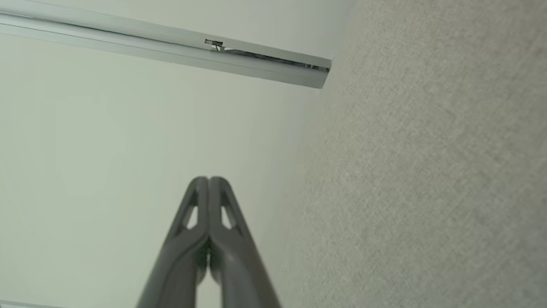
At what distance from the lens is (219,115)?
2.380 ft

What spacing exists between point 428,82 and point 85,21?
0.606m

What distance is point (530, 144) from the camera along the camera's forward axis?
0.161m

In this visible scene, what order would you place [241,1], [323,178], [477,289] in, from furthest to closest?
[241,1] > [323,178] > [477,289]

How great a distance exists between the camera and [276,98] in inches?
28.45

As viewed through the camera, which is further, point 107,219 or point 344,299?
point 107,219

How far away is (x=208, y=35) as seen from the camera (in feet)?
2.058

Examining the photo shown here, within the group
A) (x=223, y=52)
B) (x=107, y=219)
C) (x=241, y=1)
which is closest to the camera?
(x=241, y=1)

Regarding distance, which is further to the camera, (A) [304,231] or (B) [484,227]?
(A) [304,231]

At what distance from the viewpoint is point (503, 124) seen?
0.174 meters

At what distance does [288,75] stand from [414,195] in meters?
0.523

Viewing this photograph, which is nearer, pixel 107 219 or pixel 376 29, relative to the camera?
pixel 376 29

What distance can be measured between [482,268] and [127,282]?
109.9 cm

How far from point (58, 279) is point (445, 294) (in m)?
1.186

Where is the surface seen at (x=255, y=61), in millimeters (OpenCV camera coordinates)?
(-39, -189, 677)

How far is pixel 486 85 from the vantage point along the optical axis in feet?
0.612

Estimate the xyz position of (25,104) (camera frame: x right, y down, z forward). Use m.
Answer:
(-0.546, -0.114, 0.637)

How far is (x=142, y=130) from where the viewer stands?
71.5cm

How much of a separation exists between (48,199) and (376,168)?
0.868m

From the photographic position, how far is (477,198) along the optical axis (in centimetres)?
17.9

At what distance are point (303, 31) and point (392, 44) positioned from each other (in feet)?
1.347

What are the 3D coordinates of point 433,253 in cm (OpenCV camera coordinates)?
(8.8, 5.5, 19.7)

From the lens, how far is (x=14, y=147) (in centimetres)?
68.8
